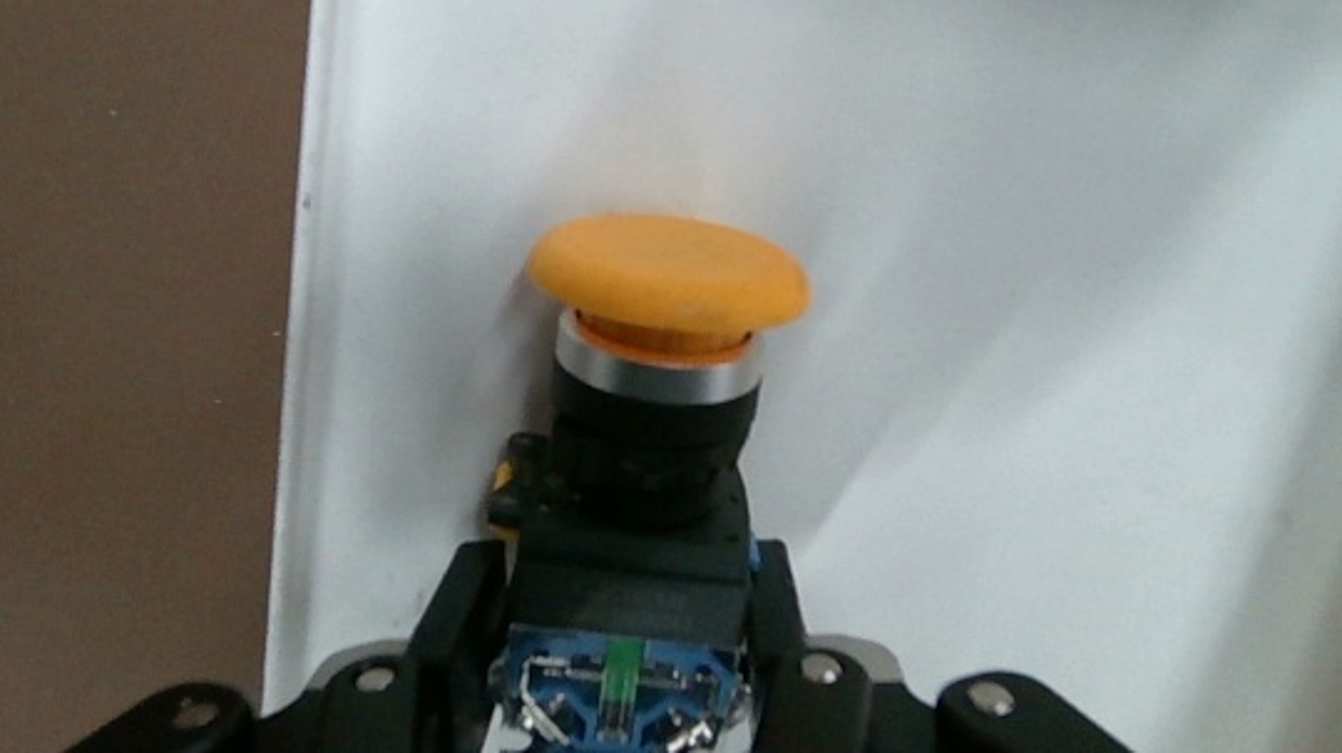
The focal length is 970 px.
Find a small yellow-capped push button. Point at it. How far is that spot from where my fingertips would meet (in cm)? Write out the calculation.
Where the fingertips would meet: pixel (621, 590), depth ≈ 16.4 cm
Small yellow-capped push button: pixel (664, 284), depth ≈ 13.2 cm
Forward = object depth - fingertip depth = 13.2 - 16.4 = -3.2 cm
Right of the fingertips ≈ 0.8 cm
Down from the fingertips ≈ -5.4 cm
Distance = sqrt(forward^2 + right^2 + down^2) = sqrt((-3.2)^2 + 0.8^2 + (-5.4)^2) = 6.3 cm
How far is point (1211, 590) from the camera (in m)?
0.192
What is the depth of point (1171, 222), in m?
0.167
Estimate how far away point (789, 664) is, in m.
0.117
